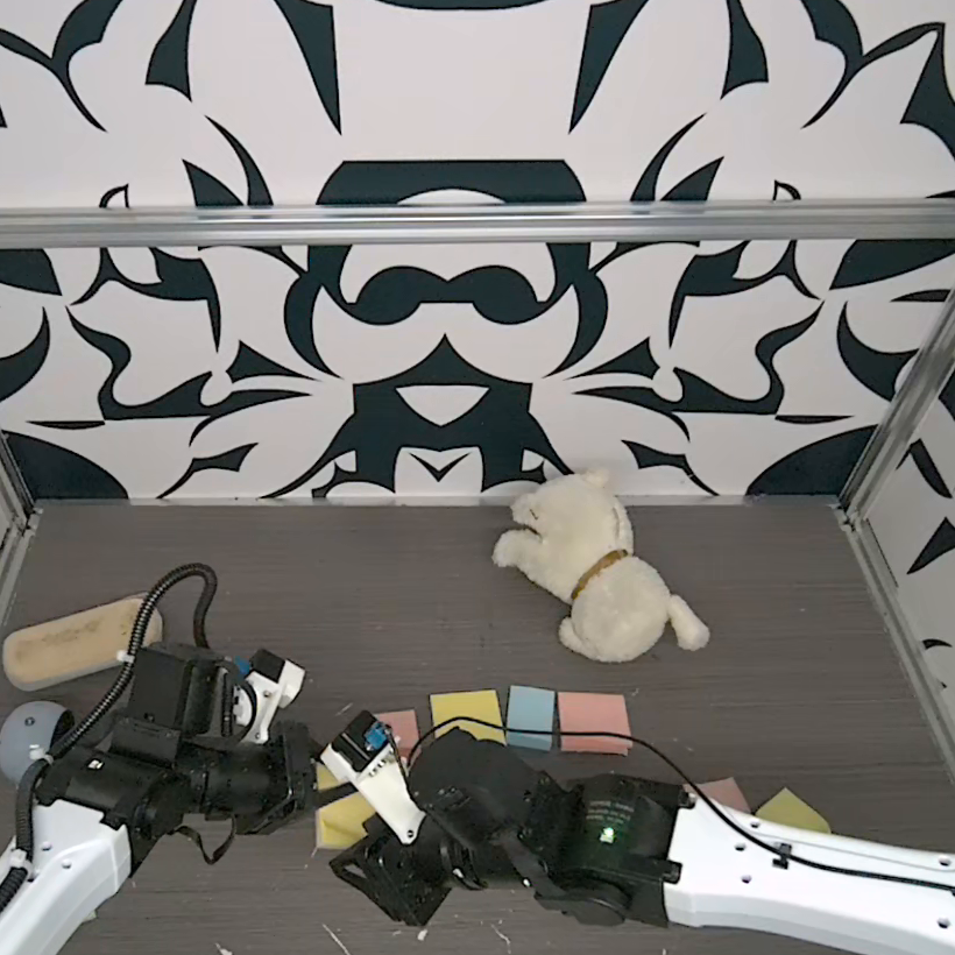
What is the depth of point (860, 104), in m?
0.863
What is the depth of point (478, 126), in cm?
87.8
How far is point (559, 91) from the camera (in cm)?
85.2
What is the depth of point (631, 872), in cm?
51.2
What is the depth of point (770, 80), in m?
0.845
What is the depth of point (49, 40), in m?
0.815
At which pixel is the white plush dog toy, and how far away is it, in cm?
(573, 537), 105.4 cm
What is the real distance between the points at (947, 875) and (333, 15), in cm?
82.9
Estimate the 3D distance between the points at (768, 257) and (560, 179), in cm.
26.3
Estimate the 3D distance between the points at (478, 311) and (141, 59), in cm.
43.3
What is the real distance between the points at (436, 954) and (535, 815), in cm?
37.2
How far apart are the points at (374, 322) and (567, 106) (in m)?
0.312
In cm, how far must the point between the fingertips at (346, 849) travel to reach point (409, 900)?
10.8
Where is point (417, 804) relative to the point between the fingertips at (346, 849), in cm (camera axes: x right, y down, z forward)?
5.5, -7.9, -17.7
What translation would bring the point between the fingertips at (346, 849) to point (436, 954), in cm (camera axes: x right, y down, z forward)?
7.8, 13.9, 13.2
